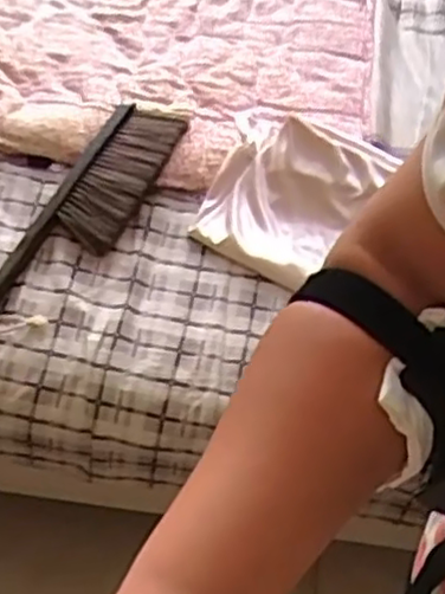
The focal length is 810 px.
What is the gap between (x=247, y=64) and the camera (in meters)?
1.208

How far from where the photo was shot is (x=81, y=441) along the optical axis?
904mm

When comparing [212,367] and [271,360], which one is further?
[212,367]

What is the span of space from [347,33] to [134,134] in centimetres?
41.1

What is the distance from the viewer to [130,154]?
41.66 inches

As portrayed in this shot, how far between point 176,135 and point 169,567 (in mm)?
850

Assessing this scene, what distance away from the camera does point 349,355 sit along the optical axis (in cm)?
34.0

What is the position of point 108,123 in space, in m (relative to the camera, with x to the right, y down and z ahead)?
(-0.152, -0.227, 1.092)

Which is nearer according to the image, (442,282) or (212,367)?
(442,282)

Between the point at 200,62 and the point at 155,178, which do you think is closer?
the point at 155,178

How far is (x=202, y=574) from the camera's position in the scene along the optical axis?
0.299 meters

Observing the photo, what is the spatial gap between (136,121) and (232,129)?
0.128 meters

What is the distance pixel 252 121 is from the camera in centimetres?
110.1

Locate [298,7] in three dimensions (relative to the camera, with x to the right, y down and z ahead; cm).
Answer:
(11.8, -44.7, 130.6)

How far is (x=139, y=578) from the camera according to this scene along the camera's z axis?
0.300m

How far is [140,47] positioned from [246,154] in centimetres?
28.9

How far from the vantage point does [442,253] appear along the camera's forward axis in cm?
35.1

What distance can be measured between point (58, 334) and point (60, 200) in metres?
0.184

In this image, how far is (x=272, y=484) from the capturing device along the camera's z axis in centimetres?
32.2

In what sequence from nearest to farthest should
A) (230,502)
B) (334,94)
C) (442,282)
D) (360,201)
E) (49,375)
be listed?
(230,502)
(442,282)
(49,375)
(360,201)
(334,94)

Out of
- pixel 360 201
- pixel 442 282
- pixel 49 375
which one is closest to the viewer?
pixel 442 282

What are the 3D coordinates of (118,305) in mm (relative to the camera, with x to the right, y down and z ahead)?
(-122, 11, 951)

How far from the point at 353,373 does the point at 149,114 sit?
837 mm
